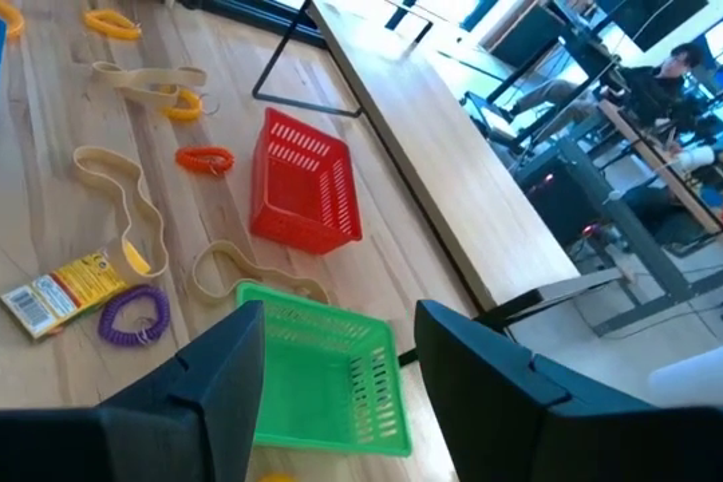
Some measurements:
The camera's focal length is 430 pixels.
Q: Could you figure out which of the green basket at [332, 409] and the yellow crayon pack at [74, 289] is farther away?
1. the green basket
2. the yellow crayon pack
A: 1
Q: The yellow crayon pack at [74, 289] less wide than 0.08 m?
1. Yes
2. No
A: 1
